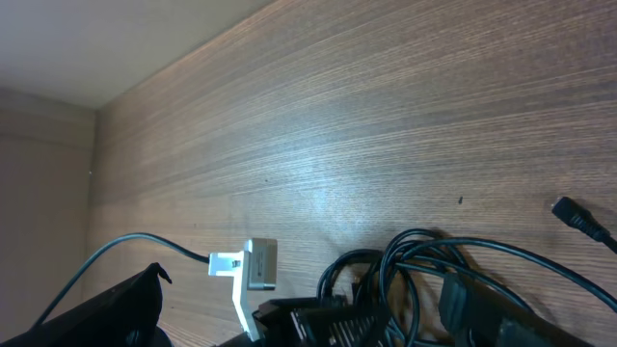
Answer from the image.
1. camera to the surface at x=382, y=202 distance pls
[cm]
32.1 cm
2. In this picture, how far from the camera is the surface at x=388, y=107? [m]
0.327 m
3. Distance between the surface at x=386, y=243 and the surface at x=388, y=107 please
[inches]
5.5 in
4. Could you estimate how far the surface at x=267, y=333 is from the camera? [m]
0.237 m
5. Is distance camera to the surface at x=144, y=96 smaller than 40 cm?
no
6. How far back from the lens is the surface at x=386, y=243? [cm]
31.4 cm
